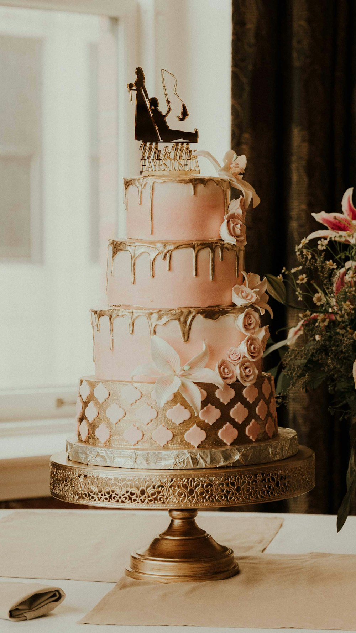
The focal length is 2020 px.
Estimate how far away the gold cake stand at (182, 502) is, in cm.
288.1
